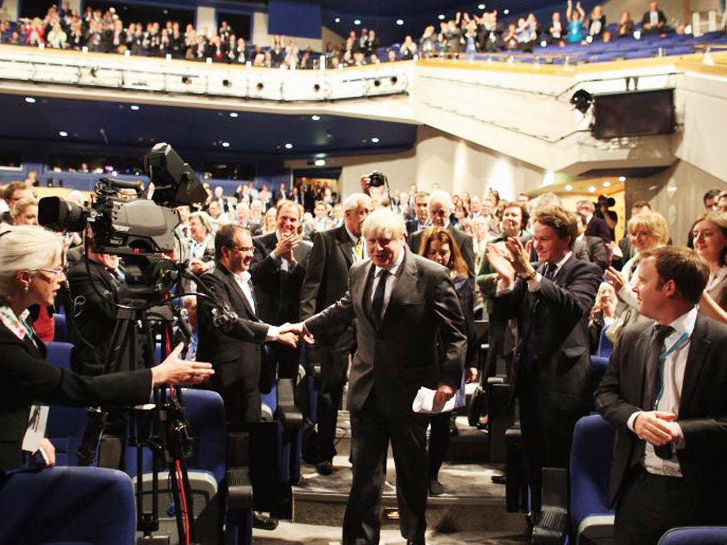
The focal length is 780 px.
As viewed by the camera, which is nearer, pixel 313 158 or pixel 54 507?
pixel 54 507

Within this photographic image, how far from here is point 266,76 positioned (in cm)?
1755

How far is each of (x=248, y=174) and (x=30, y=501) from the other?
1981 cm

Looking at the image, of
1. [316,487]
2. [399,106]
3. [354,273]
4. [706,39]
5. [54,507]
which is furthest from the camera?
[399,106]

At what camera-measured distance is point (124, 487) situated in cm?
185

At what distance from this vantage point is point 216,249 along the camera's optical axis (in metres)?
3.57

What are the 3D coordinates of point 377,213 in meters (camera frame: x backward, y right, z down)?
(-3.16, 0.06, -0.24)

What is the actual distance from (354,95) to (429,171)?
2492mm

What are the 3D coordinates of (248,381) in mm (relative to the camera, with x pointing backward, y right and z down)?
(-3492, -514, 487)

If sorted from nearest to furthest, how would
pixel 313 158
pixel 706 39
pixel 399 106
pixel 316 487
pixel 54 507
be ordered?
pixel 54 507, pixel 316 487, pixel 706 39, pixel 399 106, pixel 313 158

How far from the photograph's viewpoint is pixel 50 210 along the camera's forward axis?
214 centimetres

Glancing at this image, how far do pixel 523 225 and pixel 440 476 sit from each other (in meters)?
2.04

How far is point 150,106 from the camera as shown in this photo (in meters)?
17.3

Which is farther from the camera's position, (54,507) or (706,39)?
(706,39)

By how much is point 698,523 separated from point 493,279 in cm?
210

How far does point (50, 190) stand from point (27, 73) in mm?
2693

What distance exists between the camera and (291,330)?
128 inches

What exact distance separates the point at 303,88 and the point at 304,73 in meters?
0.37

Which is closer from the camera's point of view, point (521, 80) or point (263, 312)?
point (263, 312)

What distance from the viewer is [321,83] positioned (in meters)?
17.7

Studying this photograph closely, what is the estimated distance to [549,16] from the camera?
64.8 ft

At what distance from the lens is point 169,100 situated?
17.0 meters

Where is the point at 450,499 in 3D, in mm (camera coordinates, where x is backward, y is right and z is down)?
(-3776, 422, 1105)
